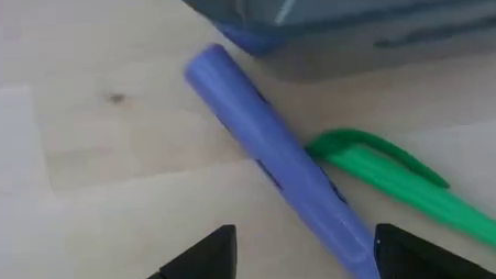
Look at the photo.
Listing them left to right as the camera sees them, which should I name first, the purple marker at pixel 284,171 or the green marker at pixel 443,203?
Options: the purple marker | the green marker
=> the purple marker
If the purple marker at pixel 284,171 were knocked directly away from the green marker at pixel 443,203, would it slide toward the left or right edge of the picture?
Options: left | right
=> left
